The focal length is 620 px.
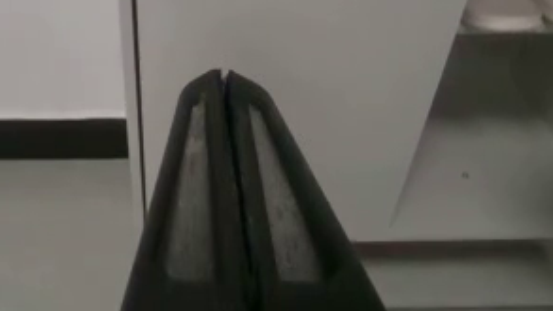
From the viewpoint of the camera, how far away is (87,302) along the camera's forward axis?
2.509 ft

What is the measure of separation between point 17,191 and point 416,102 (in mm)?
579

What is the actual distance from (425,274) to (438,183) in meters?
0.130

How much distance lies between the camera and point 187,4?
45.7 centimetres

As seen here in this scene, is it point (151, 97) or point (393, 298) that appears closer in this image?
point (151, 97)

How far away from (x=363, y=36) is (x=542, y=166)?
0.407m

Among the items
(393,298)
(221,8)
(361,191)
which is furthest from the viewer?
(393,298)

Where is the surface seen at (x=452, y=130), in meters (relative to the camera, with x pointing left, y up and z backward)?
(-0.219, 0.033, -0.840)

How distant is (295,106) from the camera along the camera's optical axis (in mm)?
547

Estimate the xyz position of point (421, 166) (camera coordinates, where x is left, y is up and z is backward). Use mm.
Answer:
(-170, -12, -787)

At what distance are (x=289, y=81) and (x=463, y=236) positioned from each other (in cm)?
31.7

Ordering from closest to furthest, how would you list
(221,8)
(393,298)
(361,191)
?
(221,8) → (361,191) → (393,298)

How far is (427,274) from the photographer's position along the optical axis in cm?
83.4

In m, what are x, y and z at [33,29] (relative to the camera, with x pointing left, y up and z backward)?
(0.318, 0.165, -0.767)

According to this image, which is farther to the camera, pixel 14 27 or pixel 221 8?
pixel 14 27

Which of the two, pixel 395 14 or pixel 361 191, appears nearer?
pixel 395 14

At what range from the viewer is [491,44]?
908 millimetres

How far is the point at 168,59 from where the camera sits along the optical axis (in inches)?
19.16

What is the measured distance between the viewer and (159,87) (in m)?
0.504

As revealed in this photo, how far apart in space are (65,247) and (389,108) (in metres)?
0.480

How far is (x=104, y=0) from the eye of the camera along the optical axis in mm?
743

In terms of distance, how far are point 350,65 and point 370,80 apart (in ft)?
0.088

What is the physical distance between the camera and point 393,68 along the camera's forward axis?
1.776 feet
